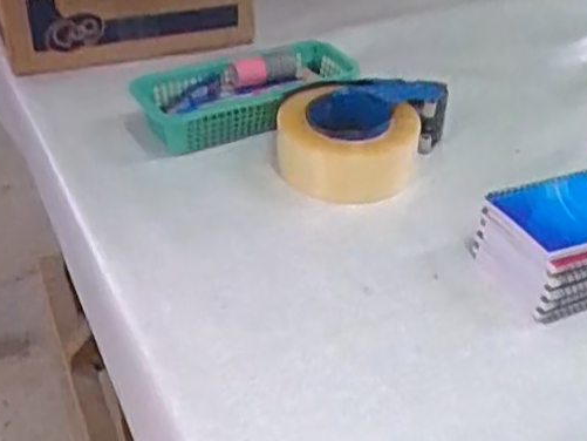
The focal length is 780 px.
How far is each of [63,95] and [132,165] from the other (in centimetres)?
11.2

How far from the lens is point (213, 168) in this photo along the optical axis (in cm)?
69.2

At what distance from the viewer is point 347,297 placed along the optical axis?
1.871 feet

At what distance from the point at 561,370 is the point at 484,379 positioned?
5.4 centimetres

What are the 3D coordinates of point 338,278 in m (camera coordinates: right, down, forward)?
(0.034, 0.044, 0.585)

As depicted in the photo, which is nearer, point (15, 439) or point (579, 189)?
point (579, 189)

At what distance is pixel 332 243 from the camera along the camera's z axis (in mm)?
622

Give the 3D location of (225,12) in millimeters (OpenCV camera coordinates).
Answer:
(-69, -213, 797)

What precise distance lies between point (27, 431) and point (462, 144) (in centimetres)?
97.4

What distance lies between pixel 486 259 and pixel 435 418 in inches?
5.98

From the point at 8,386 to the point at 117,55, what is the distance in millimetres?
849

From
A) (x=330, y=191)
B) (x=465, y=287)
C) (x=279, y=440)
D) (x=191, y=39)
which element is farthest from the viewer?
(x=191, y=39)

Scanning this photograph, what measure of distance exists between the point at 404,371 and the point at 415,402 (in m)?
0.03

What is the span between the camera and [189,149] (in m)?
0.71

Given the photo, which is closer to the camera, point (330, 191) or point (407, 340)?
point (407, 340)

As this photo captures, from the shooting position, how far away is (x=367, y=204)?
66.7cm

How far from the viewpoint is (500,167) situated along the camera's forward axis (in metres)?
0.70

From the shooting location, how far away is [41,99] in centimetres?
76.7

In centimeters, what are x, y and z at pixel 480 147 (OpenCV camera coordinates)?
(17.6, -6.9, 72.2)

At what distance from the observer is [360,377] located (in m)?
0.52

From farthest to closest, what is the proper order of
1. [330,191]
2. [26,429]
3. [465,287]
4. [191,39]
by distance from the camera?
[26,429] > [191,39] > [330,191] > [465,287]

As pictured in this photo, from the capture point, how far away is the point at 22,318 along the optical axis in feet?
4.87

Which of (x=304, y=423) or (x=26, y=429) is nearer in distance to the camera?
(x=304, y=423)
